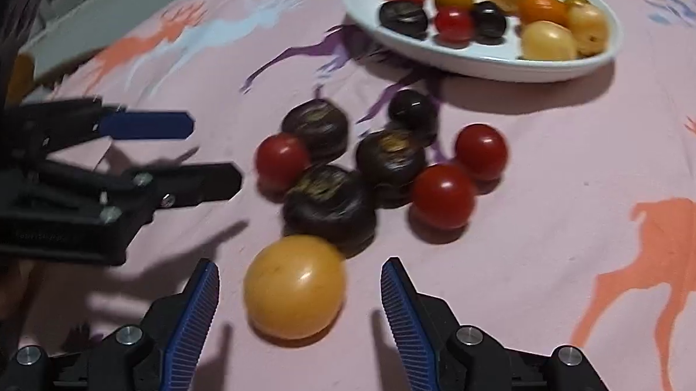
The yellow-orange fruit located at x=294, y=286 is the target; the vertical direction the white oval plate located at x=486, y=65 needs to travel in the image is down.
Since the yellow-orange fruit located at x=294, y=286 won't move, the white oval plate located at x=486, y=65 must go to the left in the image to meet it.
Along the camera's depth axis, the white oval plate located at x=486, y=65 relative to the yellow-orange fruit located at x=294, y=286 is farther.
